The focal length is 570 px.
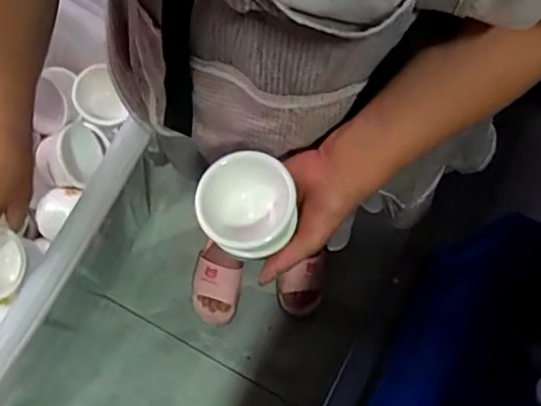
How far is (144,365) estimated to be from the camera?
1180 mm

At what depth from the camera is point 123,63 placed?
0.598 meters

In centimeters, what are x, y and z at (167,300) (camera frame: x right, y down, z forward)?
(-22.2, 21.2, 122.7)

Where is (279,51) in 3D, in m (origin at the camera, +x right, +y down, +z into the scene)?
(0.007, -0.117, 0.440)

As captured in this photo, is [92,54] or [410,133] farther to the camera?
[92,54]

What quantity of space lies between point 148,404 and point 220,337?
198mm

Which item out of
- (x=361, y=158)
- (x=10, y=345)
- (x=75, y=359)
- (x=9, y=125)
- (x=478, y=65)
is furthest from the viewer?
(x=75, y=359)

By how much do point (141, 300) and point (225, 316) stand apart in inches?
7.20

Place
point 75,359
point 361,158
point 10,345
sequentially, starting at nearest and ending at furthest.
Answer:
1. point 361,158
2. point 10,345
3. point 75,359

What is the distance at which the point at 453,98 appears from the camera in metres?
0.424

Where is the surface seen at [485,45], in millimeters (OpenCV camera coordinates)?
(149, -110, 403)

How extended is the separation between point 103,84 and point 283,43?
13.25 inches

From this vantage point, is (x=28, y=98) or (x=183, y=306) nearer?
(x=28, y=98)

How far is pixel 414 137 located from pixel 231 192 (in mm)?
154

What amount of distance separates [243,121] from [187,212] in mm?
804

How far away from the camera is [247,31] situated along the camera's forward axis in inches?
17.13

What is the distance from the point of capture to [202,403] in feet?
3.830

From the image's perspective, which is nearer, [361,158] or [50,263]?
[361,158]

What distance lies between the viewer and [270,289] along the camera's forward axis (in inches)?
48.51

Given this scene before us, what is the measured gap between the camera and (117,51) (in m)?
0.588

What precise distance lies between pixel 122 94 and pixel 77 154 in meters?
0.138

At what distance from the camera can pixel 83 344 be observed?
1160 mm

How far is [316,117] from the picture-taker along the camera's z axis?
49.2 cm
